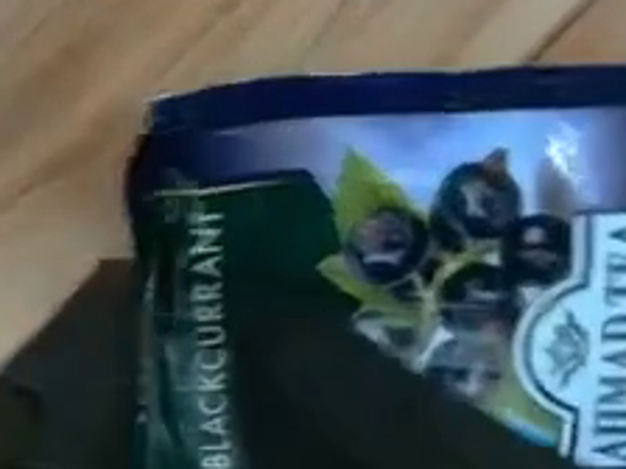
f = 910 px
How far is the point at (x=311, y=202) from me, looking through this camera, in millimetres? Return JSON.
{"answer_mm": 91}
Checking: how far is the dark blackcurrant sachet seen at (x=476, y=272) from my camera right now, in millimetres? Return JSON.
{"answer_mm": 95}
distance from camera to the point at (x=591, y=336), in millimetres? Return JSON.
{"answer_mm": 99}
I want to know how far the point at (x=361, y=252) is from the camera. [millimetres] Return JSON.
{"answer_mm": 93}
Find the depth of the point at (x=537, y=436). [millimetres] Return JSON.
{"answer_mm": 100}
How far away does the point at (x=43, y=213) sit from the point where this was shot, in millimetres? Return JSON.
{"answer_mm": 97}
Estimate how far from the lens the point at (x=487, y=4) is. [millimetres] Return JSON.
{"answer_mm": 100}
